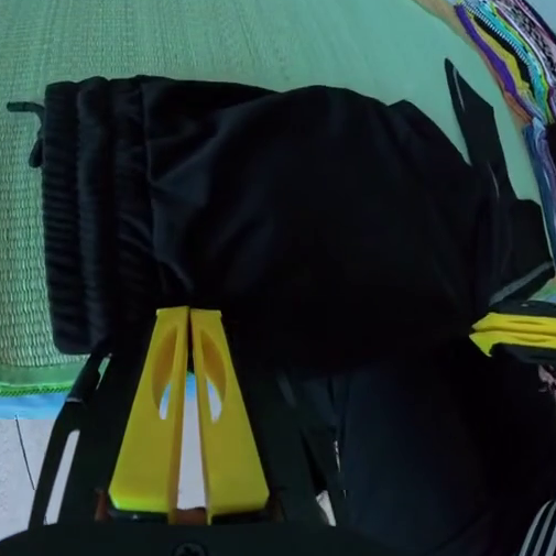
> how far is the spot at (276, 75) from the spot at (3, 433) in real life
1. 20.9 inches 2. 37.0 inches
2
> Does the spot at (3, 433) lie farther from the camera than the spot at (303, 61)?
1. Yes 2. No
1
> Estimate depth: the spot at (276, 75).
1. 3.4 inches 2. 23.7 inches 3. 12.4 inches 4. 6.4 inches
3
